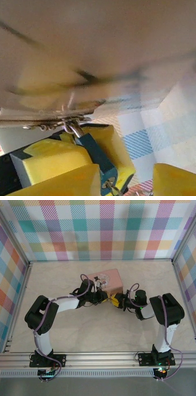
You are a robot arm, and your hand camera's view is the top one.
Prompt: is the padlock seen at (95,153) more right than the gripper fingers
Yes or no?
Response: No

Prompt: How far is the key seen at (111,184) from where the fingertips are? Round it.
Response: 3 centimeters

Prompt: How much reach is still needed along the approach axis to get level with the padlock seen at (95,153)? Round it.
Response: 2 centimeters

